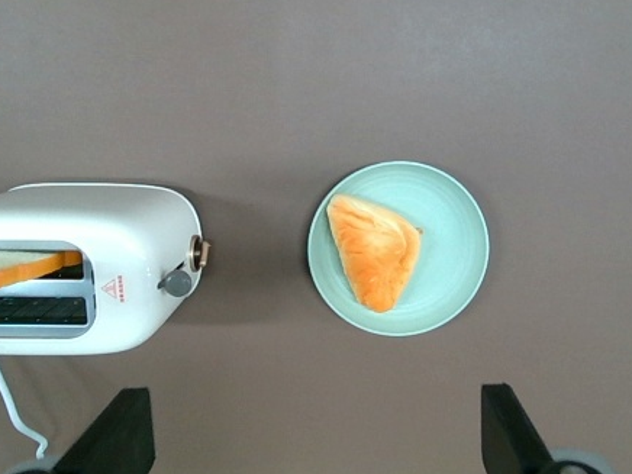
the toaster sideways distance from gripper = left 7.3 inches
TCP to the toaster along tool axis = 12.7 inches
